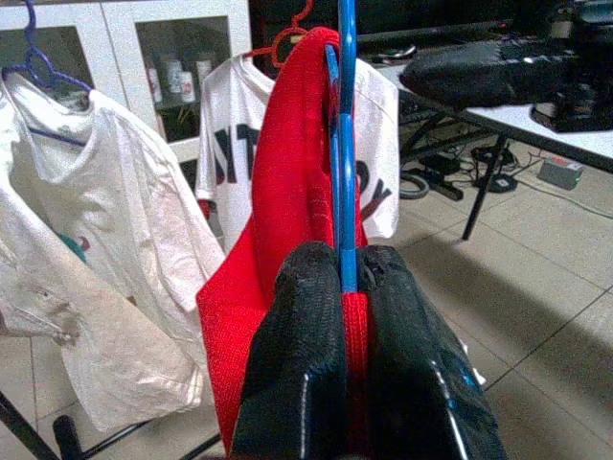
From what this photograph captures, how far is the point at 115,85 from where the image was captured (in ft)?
2.992

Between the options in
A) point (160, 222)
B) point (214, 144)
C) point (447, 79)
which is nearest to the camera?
point (447, 79)

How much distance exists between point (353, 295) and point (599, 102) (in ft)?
0.608

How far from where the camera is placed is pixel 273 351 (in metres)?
0.063

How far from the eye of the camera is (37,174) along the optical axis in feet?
1.557

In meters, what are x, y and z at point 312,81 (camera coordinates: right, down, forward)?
(0.001, -0.054, 0.141)

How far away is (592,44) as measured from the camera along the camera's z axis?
17.5 cm

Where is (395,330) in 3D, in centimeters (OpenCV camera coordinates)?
(1.4, 1.6, 6.4)

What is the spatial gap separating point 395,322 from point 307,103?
9.9 cm

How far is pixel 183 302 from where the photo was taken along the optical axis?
1.726 feet

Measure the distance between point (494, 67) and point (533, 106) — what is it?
1.42 inches

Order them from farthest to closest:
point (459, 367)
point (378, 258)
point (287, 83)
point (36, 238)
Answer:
1. point (36, 238)
2. point (287, 83)
3. point (378, 258)
4. point (459, 367)

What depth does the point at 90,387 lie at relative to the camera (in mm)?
509

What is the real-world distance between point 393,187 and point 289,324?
0.715m

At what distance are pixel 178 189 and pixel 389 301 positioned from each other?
440mm

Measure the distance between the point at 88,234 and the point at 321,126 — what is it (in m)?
0.531

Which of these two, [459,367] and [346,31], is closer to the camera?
[459,367]

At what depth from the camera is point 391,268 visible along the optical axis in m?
0.082

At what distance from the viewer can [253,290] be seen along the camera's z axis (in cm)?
15.0

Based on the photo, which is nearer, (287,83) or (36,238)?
(287,83)

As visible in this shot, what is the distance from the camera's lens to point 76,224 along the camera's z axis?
547 millimetres

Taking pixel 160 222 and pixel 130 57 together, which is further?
pixel 130 57

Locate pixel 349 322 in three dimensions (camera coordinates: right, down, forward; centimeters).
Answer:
(0.7, 1.7, 7.2)
